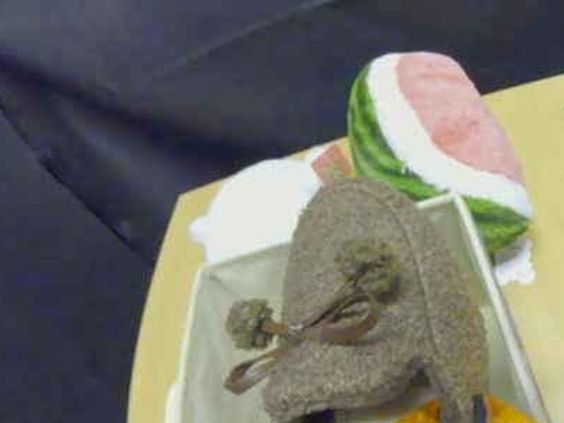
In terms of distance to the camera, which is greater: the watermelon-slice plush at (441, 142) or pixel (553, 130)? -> Pixel (553, 130).
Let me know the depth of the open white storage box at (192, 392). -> Approximately 27.7 cm.
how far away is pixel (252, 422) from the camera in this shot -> Approximately 30.2 cm.
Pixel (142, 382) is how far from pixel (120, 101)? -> Approximately 51.1 cm.
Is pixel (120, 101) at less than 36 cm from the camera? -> No.
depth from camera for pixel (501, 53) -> Approximately 60.8 cm.
